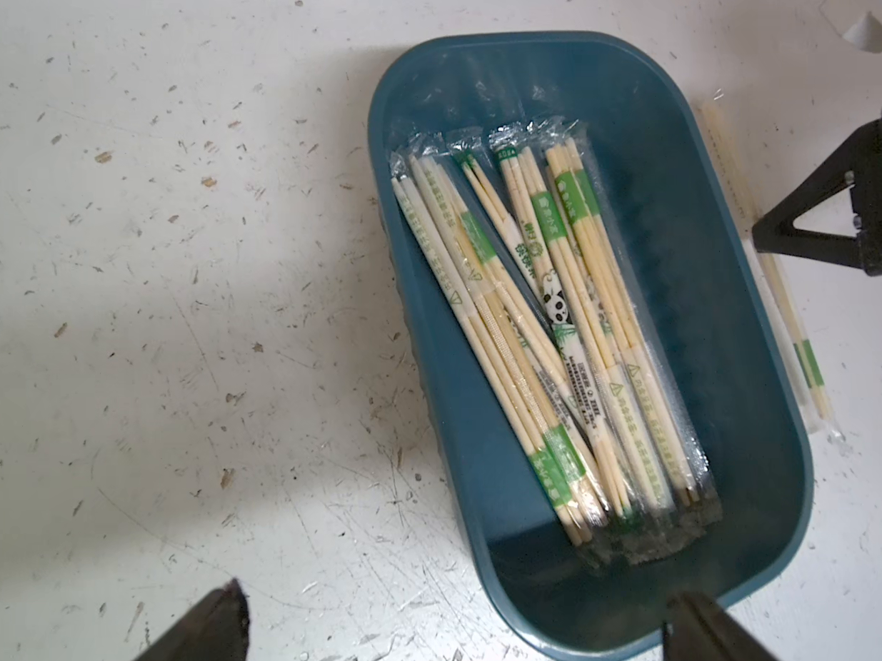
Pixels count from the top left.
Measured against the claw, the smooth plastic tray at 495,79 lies right.
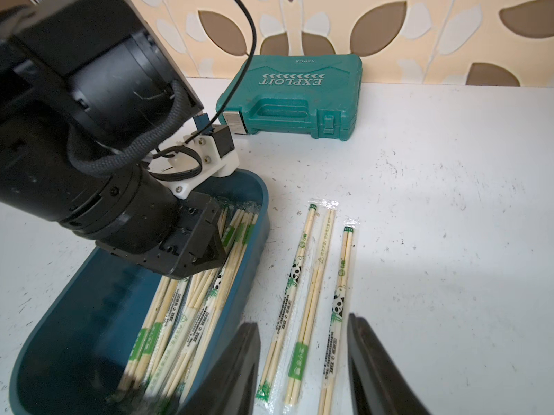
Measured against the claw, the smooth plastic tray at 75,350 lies left.
